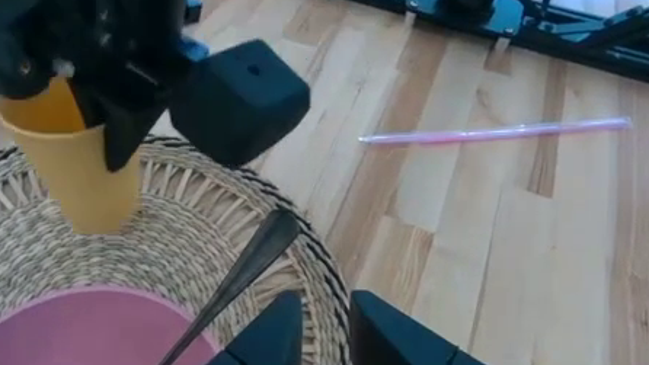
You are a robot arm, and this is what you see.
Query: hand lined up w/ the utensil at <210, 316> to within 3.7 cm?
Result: No.
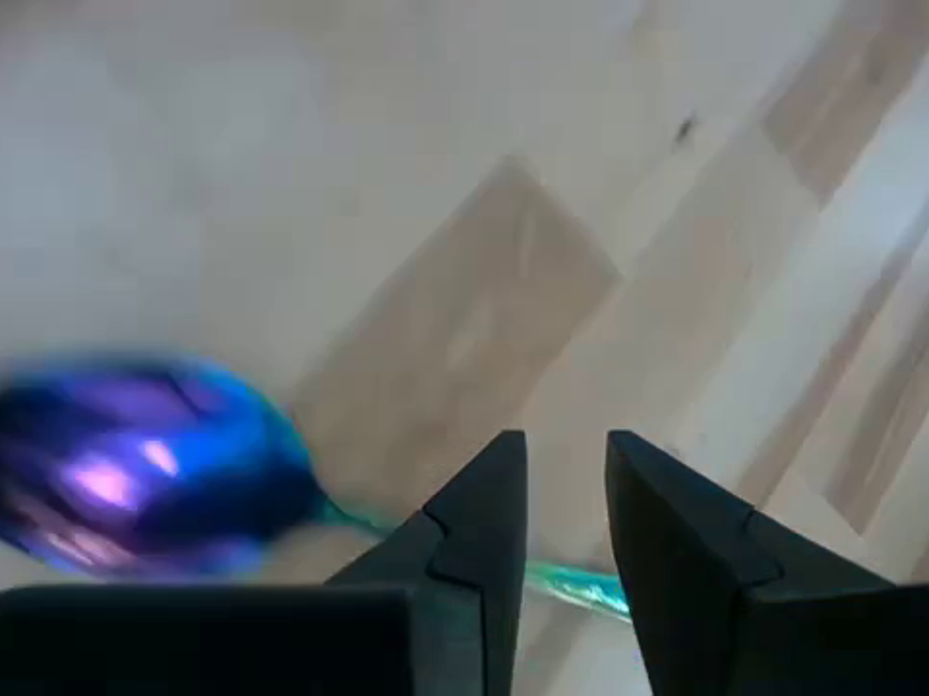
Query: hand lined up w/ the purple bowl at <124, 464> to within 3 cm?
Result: No.
